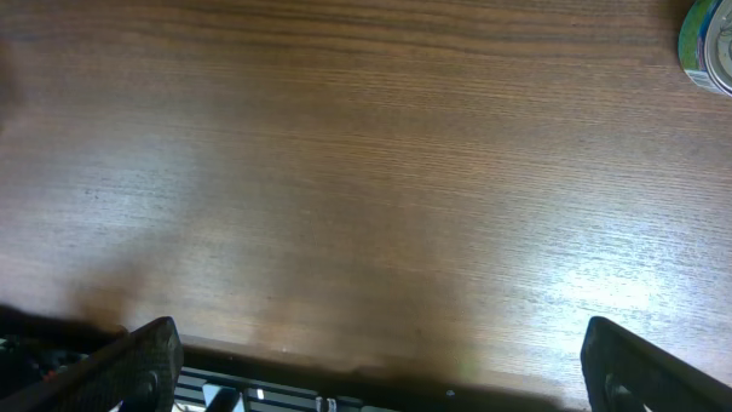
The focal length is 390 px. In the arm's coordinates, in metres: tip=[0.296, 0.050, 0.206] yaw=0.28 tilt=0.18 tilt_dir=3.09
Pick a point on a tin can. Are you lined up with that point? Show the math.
Tin can: pixel (727, 32)
Going straight down, the gripper lands at: (434, 136)
Error right in the picture ≈ 0.158 m
Error up in the picture ≈ 0.071 m
Picture right, in the arm's axes = (cos(yaw), sin(yaw)) = (cos(0.28), sin(0.28)) = (0.961, 0.276)
Picture up, in the arm's axes = (-sin(yaw), cos(yaw)) = (-0.276, 0.961)
Move = error right × picture right + error up × picture up = 0.158 × (0.961, 0.276) + 0.071 × (-0.276, 0.961) = (0.132, 0.112) m
Target = tip + move = (0.296, 0.050) + (0.132, 0.112) = (0.428, 0.162) m
Length of the move = √(0.132² + 0.112²) = 0.173 m
Lined up (within 0.02 m)? 0.173 ≥ 0.02, so no
